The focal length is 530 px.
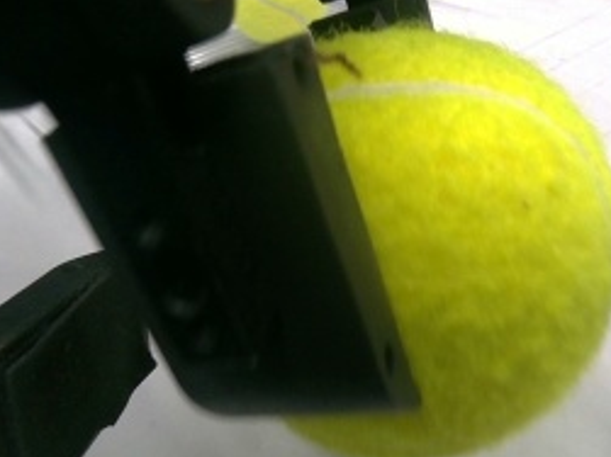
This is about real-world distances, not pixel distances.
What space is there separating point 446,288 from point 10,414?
59 millimetres

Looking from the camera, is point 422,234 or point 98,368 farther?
point 98,368

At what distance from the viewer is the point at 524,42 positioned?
1.079 feet

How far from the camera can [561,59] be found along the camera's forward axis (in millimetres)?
304

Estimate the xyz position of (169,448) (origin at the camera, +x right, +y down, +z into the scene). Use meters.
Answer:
(-0.035, 0.057, 0.137)

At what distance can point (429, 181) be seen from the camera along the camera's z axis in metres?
0.07

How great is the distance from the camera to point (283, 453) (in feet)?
0.43

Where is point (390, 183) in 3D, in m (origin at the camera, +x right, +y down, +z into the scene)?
(0.011, -0.006, 0.067)

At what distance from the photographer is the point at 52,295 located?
0.09 m

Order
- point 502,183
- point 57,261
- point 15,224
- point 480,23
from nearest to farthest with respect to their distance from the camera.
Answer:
point 502,183 → point 57,261 → point 15,224 → point 480,23

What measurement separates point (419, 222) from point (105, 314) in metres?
0.06

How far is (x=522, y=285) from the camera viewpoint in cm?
6.6

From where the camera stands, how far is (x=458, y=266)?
6.6 centimetres

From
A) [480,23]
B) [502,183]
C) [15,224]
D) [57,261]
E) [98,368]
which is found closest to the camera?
[502,183]

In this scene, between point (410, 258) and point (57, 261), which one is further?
point (57, 261)

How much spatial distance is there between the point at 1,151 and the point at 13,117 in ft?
0.13

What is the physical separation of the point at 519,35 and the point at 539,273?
0.32 meters

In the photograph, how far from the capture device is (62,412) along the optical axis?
0.267 feet

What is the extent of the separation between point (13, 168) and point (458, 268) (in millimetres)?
247

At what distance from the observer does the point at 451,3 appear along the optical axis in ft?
1.31

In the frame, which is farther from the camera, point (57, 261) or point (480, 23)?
point (480, 23)

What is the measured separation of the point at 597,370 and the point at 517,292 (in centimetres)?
9.6

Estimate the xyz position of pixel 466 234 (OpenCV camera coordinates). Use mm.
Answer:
(21, 1, 66)
